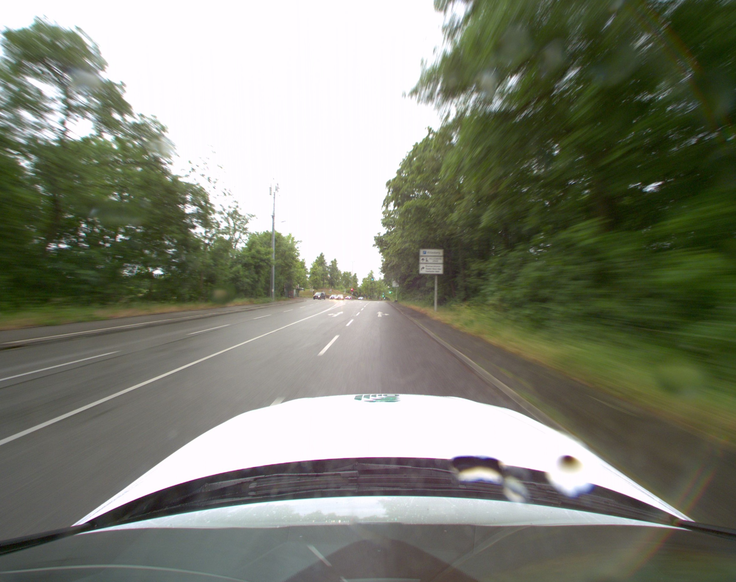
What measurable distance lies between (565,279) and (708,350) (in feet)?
8.55

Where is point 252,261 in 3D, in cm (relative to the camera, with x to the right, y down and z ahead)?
(-1478, -337, 3367)

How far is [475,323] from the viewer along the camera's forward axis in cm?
951

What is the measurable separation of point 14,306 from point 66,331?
475 centimetres

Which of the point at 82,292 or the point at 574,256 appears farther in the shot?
the point at 82,292

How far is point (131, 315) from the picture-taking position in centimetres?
1530

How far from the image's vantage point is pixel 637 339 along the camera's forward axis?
4.78 m

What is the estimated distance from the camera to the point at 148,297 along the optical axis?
68.3ft

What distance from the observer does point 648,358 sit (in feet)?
12.9

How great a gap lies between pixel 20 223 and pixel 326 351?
14.5 m

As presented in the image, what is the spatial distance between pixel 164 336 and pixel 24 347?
10.7 ft

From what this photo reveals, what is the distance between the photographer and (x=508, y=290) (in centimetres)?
1033

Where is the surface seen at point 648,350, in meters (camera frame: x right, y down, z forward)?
(4.37, 0.95, 4.37)

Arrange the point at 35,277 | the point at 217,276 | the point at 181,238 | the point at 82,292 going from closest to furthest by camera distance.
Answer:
the point at 35,277 → the point at 82,292 → the point at 181,238 → the point at 217,276

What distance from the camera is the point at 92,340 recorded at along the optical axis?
9214 mm

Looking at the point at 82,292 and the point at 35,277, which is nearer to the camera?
the point at 35,277

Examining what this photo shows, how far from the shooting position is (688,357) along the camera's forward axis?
13.0 ft

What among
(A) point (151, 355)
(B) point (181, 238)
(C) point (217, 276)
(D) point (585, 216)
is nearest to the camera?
(D) point (585, 216)

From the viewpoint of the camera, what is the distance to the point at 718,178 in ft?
15.6

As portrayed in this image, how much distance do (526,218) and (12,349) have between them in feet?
49.4

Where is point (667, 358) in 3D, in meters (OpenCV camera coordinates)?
(4.56, 1.06, 4.26)

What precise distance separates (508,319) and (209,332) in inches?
446

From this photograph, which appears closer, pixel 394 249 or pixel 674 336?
pixel 674 336
